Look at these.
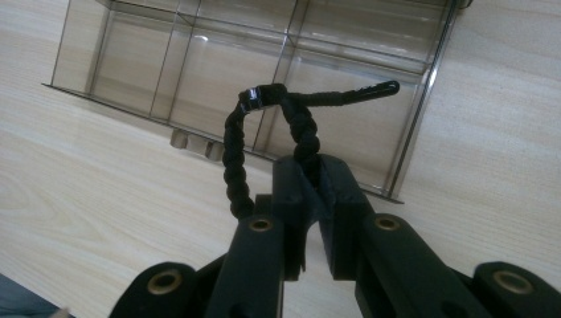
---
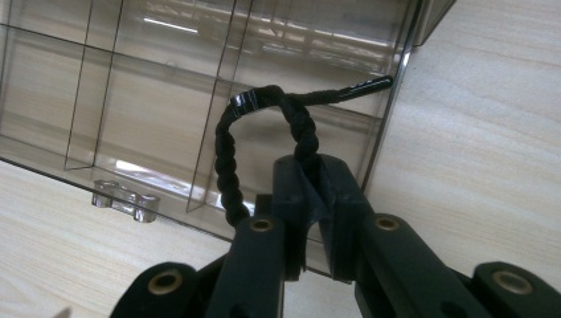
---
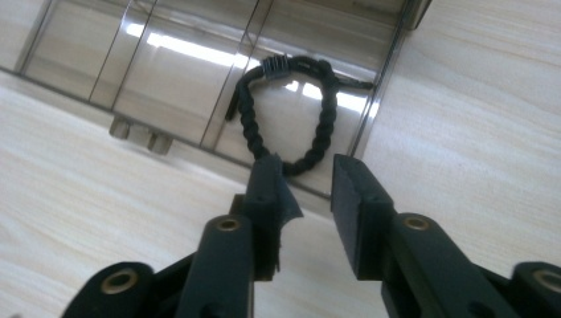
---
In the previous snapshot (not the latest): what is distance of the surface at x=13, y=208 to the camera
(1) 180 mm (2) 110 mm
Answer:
(1) 180 mm
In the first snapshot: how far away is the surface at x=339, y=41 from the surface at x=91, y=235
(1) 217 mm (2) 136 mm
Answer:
(1) 217 mm
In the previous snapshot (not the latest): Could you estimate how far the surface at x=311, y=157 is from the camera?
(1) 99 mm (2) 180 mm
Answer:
(1) 99 mm
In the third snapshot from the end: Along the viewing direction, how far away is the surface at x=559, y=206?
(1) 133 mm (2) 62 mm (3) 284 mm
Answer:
(1) 133 mm
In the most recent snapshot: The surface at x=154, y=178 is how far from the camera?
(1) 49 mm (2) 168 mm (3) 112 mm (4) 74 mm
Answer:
(2) 168 mm
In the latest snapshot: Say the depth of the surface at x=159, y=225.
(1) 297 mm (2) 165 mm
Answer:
(2) 165 mm
